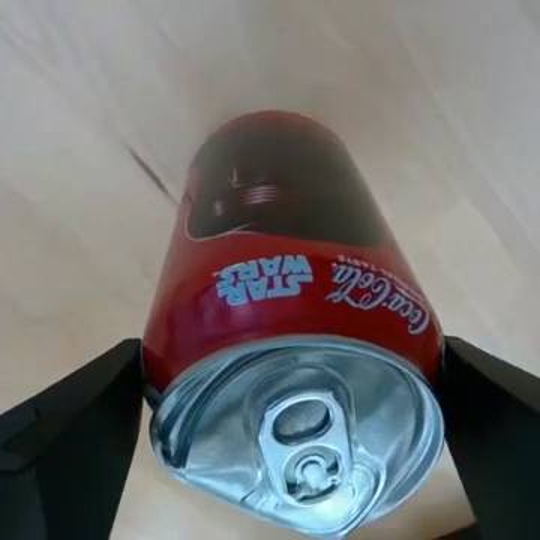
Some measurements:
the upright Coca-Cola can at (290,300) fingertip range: 3 cm
